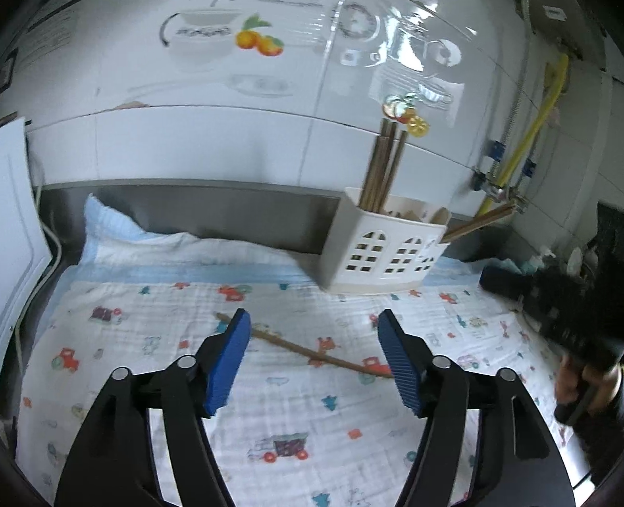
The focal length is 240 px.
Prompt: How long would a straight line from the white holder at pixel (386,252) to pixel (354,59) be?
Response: 27.5 cm

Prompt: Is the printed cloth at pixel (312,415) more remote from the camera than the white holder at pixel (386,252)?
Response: No

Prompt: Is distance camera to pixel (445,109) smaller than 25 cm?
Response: No

